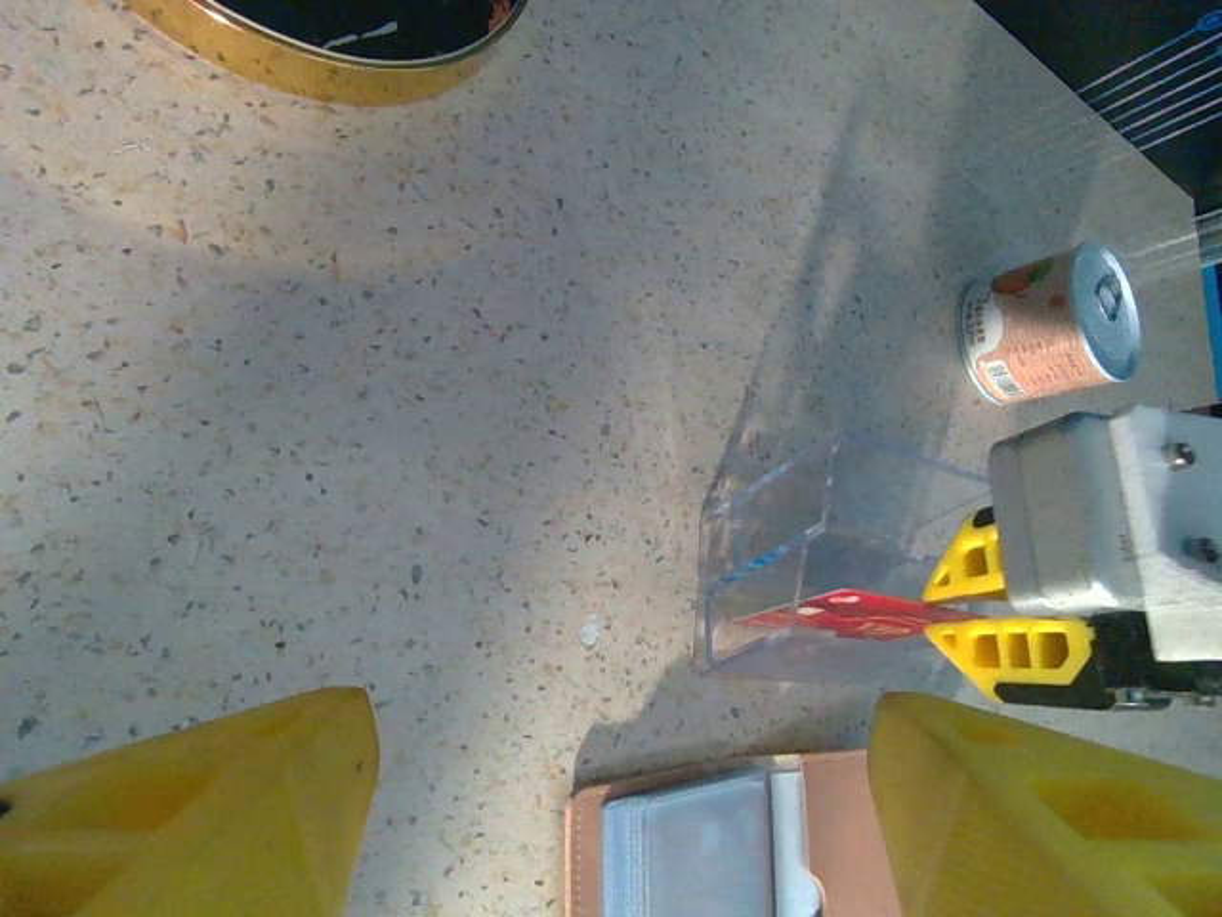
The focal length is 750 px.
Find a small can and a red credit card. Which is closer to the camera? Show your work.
Small can: at (1051, 325), depth ≈ 37.6 cm
Red credit card: at (850, 612), depth ≈ 26.9 cm
Depths: 26.9 < 37.6
Closer: red credit card
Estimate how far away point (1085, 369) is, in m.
0.38
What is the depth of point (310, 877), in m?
0.08
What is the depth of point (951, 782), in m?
0.07
